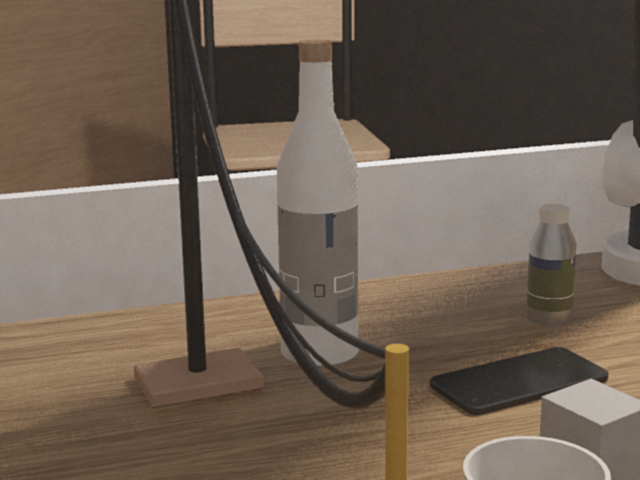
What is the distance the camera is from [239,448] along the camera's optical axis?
2.994ft

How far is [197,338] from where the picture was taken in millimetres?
1010

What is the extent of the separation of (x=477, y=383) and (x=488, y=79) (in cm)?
267.7

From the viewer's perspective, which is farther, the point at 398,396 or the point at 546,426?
the point at 546,426

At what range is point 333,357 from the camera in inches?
42.07

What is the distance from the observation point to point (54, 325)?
117.6 cm

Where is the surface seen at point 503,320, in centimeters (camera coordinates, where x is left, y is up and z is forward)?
(-19.1, -8.4, 117.2)

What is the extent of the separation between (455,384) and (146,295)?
46.0cm

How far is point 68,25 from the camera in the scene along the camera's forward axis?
386.3 centimetres

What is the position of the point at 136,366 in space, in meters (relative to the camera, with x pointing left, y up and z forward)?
(0.169, -0.117, 1.036)

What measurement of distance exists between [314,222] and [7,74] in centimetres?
288.7

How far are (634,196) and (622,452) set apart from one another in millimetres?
512

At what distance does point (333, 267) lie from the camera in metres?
1.042

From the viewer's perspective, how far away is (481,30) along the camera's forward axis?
139.58 inches

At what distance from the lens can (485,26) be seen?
353.4cm

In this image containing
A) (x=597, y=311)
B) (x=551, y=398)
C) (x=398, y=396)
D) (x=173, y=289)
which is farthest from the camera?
(x=173, y=289)

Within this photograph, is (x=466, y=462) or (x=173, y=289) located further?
(x=173, y=289)
